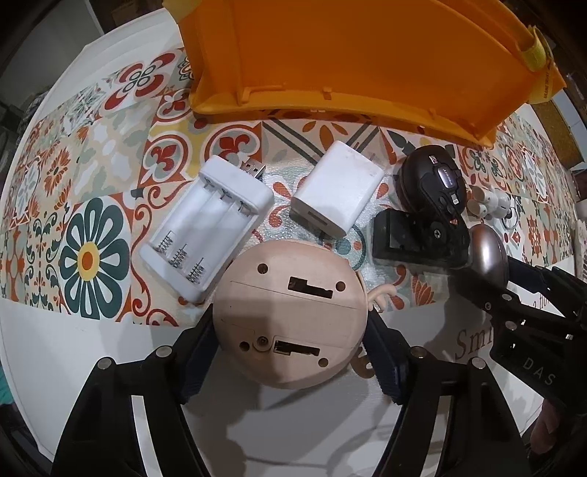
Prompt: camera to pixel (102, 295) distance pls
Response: That's 0.116 metres.

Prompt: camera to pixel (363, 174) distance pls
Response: That's 0.116 metres.

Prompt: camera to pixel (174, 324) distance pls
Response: That's 0.118 metres.

